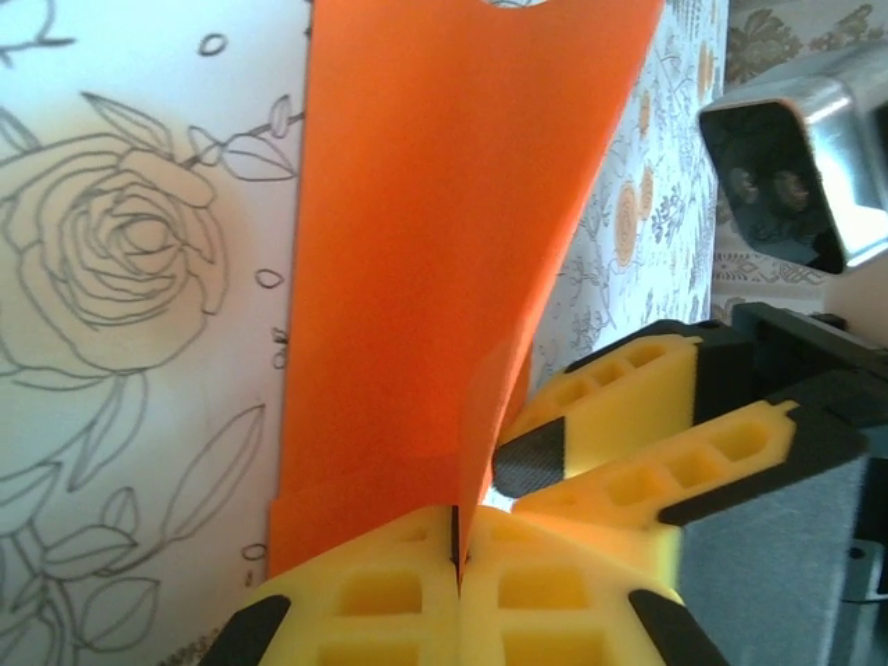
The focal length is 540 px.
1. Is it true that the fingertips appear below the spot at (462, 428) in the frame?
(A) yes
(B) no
A
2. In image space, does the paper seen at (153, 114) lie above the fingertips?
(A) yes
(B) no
A
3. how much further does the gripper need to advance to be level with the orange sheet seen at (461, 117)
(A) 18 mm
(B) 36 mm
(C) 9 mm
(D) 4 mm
B
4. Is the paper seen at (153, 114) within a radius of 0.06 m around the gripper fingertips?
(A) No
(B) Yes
A
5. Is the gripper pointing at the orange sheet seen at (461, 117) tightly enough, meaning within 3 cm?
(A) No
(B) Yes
A
